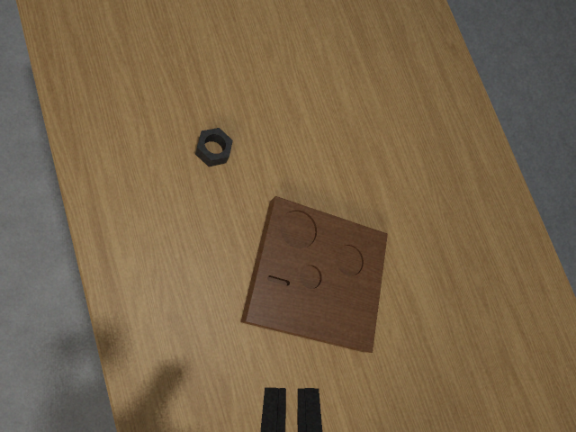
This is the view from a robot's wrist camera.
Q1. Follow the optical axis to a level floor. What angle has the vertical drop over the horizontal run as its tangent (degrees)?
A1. about 65°

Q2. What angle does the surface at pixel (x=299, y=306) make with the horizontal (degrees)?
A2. about 0°

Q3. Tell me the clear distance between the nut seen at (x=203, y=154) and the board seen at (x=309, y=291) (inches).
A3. about 2 inches

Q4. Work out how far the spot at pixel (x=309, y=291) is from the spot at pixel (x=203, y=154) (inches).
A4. about 7 inches

